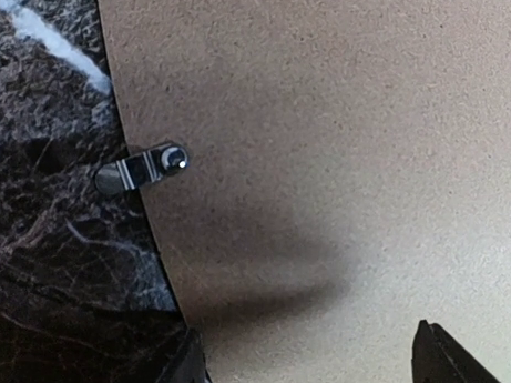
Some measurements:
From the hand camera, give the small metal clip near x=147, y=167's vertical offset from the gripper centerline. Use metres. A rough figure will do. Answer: Up by 0.05 m.
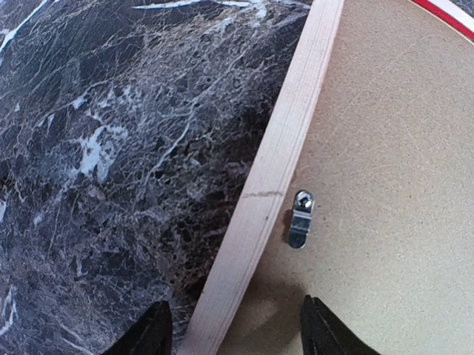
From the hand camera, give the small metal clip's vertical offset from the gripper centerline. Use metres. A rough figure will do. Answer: Up by 0.04 m.
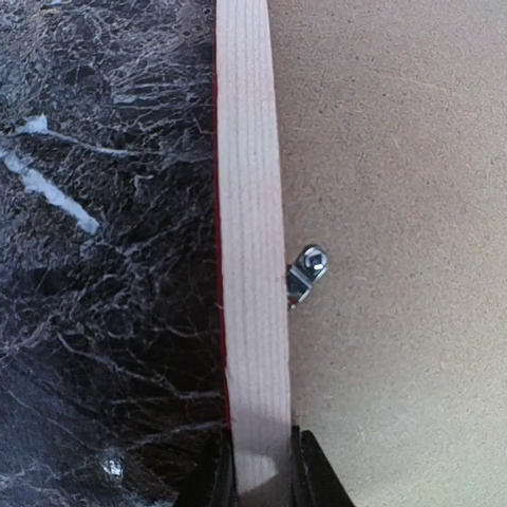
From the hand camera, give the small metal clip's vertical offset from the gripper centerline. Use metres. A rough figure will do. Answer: Up by 0.04 m.
